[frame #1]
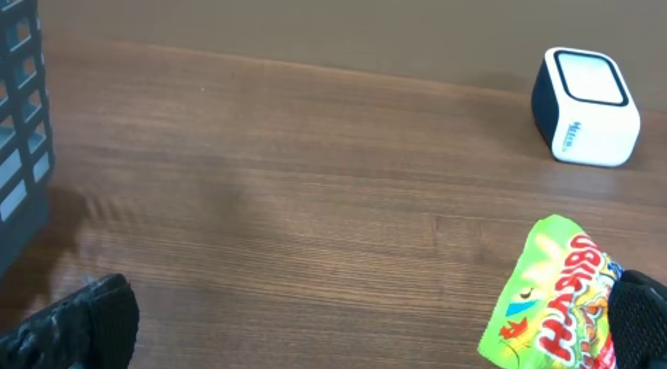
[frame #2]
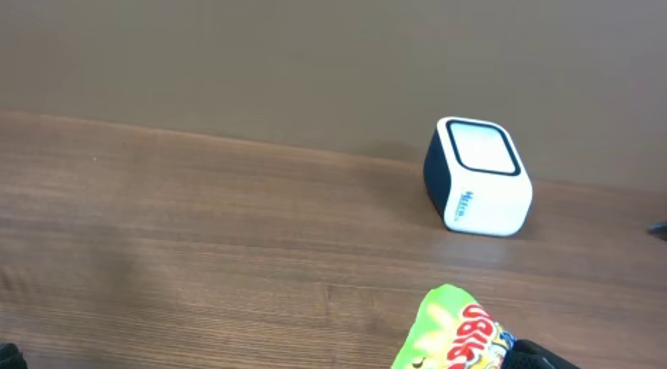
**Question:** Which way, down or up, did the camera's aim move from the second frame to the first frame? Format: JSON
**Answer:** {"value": "down"}

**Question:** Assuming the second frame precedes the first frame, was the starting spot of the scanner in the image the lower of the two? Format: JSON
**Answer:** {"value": "yes"}

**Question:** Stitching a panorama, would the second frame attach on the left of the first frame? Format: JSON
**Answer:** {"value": "no"}

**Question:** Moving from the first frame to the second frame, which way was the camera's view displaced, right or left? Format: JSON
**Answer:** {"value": "right"}

